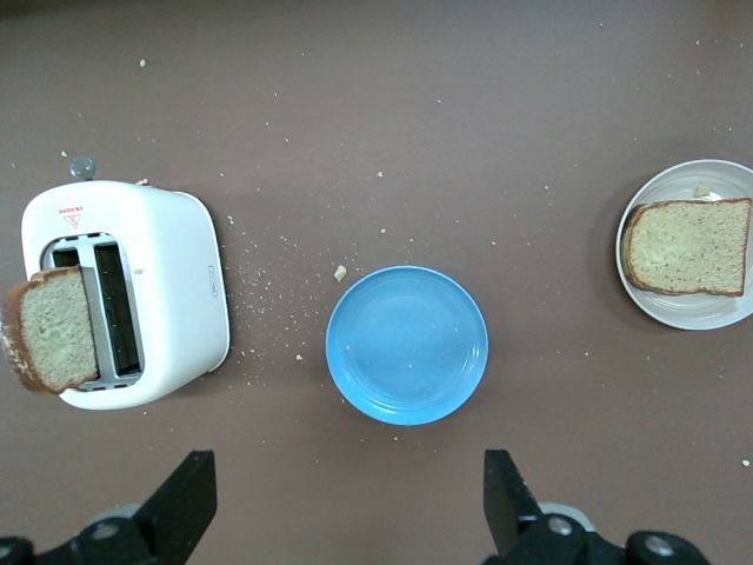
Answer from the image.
Question: in the photo, which way should the gripper shift sideways to get out of the way of the bread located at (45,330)?
(A) right
(B) left
Answer: A

Question: From the camera's view, does the blue plate located at (406,332) sit to the right or to the left of the bread?
(A) right
(B) left
Answer: A

Question: Moving left or right — which one takes the gripper toward the toaster?
(A) right
(B) left
Answer: B

Question: hey, quick one: if someone slid the bread over to the blue plate located at (406,332), would it be getting closer to the camera or farther from it?
(A) closer
(B) farther
Answer: B

Question: Vertical direction only, in the image: which way is the bread from the toaster, up or down?
(A) up
(B) down
Answer: B

